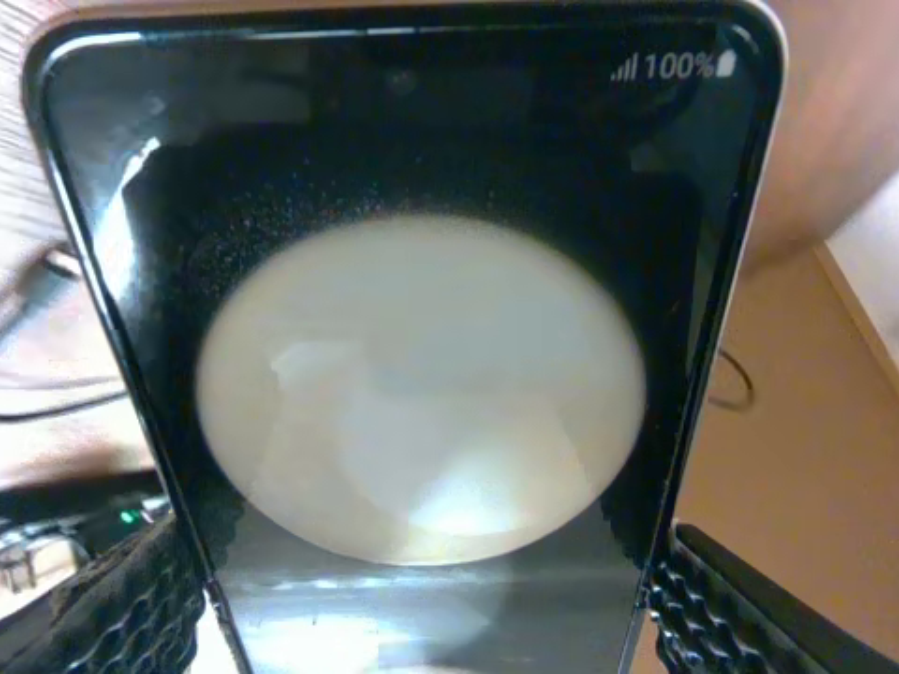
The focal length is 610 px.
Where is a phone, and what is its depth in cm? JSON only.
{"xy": [407, 203], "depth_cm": 6.4}
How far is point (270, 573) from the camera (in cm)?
9.0
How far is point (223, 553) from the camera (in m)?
0.089
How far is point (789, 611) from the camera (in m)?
0.066
